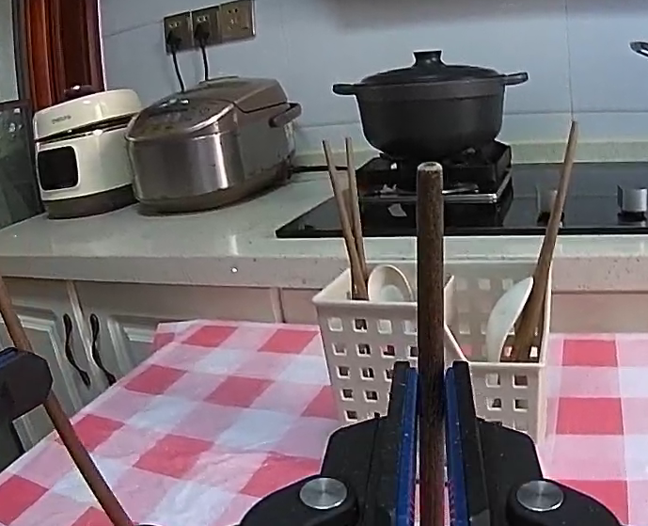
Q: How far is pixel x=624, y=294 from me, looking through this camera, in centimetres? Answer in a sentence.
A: The camera is 54.1 cm from pixel x=624, y=294.
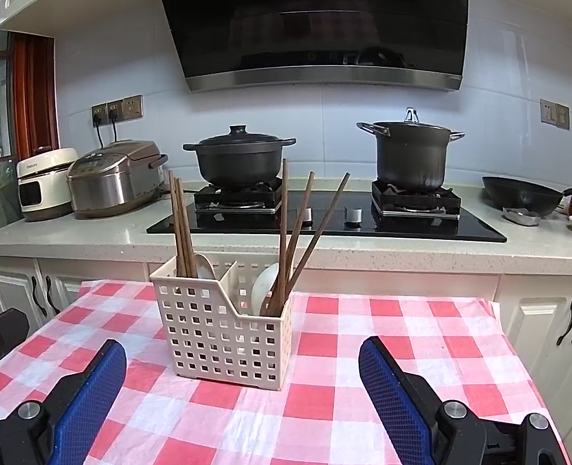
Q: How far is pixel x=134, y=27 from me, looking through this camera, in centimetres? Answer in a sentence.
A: The camera is 101.0 cm from pixel x=134, y=27.
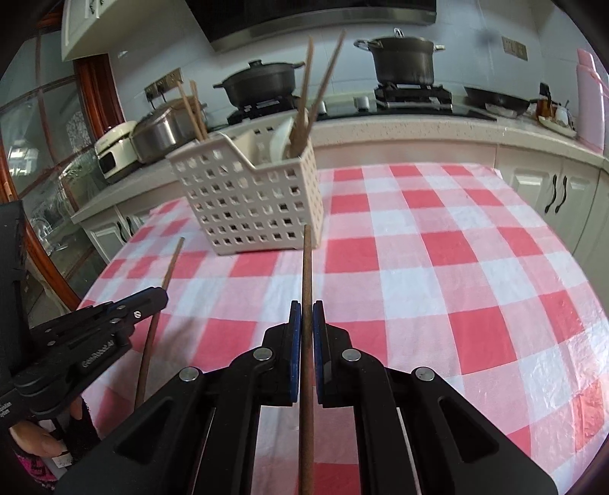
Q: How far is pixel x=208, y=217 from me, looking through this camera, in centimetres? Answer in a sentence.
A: The camera is 25.9 cm from pixel x=208, y=217.
